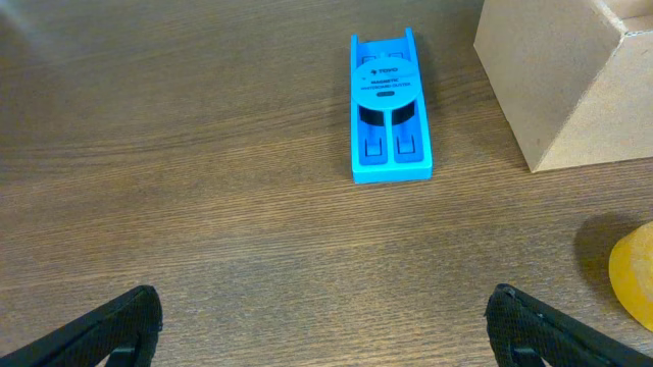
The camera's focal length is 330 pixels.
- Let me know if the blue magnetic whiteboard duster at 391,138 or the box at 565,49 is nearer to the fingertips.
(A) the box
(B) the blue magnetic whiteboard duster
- B
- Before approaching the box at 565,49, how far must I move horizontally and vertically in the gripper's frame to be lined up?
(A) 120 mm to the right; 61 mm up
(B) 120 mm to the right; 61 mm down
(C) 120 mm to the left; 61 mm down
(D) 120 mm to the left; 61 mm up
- A
